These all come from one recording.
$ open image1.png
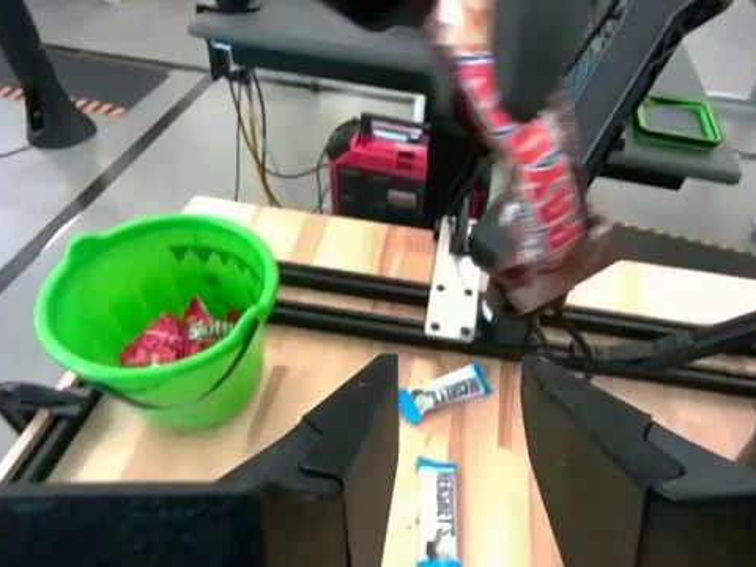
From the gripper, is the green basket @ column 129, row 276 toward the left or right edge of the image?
Left
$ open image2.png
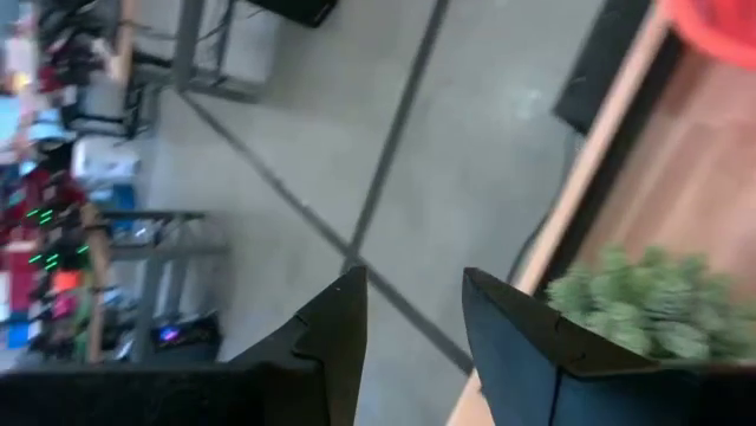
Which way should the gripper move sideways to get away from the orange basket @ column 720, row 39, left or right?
Left
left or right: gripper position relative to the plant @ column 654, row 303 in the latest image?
Left
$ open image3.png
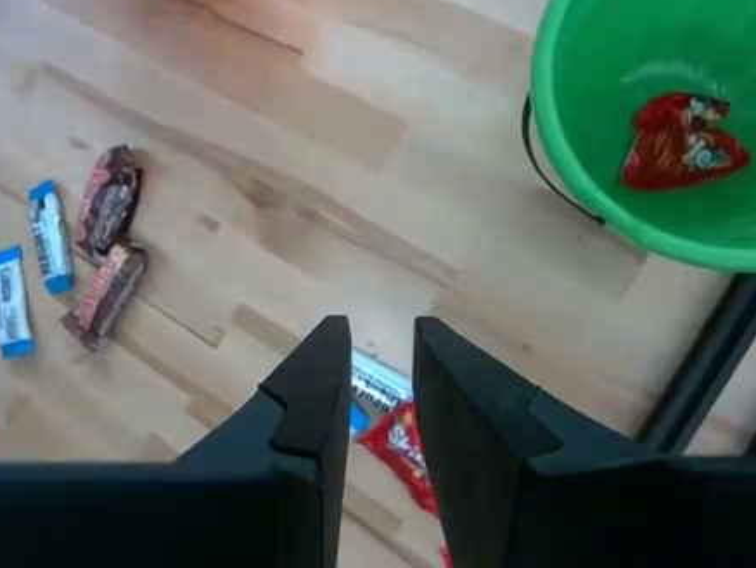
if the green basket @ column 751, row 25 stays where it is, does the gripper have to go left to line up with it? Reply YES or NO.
NO
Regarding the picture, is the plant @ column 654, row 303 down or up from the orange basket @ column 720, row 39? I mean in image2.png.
Down
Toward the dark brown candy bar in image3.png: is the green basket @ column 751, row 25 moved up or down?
Down
